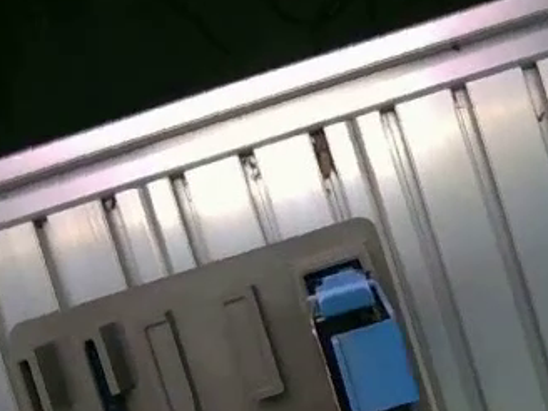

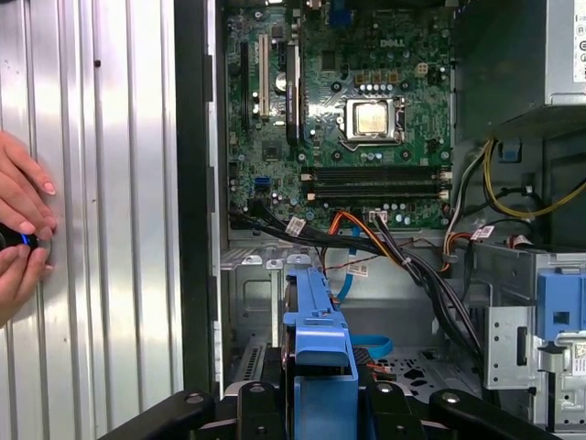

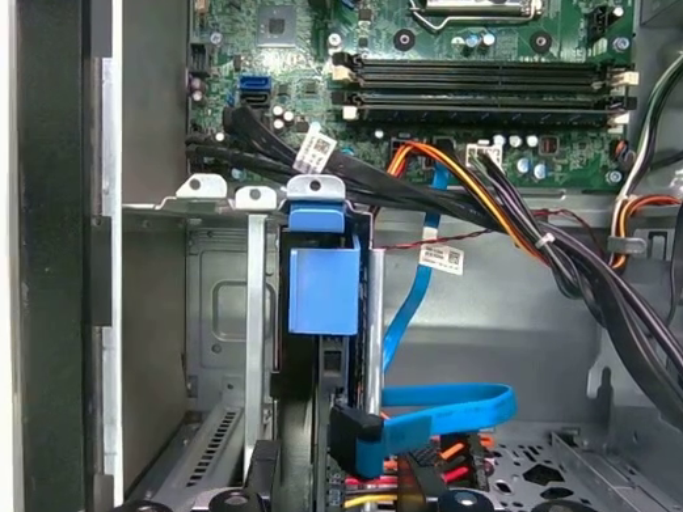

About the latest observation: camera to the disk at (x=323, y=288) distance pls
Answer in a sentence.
In camera coordinates, the disk at (x=323, y=288) has a depth of 159 mm.

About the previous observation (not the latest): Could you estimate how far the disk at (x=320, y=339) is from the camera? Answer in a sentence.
From the lens, the disk at (x=320, y=339) is about 113 mm away.

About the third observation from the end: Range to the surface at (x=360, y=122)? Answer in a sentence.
The camera is separated from the surface at (x=360, y=122) by 360 mm.

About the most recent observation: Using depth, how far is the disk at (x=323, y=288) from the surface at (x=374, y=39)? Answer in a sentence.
The distance of the disk at (x=323, y=288) from the surface at (x=374, y=39) is about 191 mm.

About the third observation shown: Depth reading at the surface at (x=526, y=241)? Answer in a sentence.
The depth of the surface at (x=526, y=241) is 247 mm.

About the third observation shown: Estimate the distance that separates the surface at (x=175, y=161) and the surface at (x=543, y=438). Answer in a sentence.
A straight line from the surface at (x=175, y=161) to the surface at (x=543, y=438) would be 267 mm long.

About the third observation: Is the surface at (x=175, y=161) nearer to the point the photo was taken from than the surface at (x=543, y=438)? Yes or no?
yes

